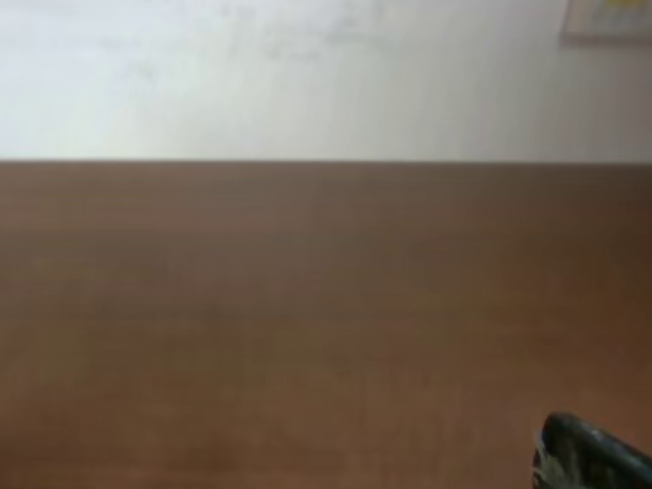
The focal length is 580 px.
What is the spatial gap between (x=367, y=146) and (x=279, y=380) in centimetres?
34.8

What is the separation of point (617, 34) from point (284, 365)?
47.8 cm

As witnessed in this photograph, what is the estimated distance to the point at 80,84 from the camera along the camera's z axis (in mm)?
552

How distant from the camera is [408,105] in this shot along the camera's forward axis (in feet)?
2.002

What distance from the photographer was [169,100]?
573 millimetres

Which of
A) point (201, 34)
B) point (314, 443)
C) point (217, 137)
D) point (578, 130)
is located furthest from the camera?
point (578, 130)

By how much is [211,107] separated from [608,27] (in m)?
0.396

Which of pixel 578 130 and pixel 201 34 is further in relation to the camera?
pixel 578 130

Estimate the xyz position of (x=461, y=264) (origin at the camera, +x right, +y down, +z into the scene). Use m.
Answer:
(0.105, 0.016, 0.470)

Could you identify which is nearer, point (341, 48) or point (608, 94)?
point (341, 48)

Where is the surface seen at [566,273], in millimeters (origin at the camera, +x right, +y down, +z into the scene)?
(185, 23, 472)

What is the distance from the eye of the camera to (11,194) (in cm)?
51.7

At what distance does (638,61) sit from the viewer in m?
0.615

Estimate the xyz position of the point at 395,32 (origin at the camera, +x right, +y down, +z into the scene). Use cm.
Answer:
(6.7, -20.7, 56.9)

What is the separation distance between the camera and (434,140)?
0.634 m

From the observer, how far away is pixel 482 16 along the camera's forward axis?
1.878ft

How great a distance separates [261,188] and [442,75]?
218 mm

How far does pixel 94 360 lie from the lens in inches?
13.42

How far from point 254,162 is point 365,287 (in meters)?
0.246

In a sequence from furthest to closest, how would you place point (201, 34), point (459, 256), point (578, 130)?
point (578, 130), point (201, 34), point (459, 256)

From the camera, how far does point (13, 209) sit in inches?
19.44

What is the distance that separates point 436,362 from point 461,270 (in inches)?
4.50

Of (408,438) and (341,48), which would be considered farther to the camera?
(341,48)
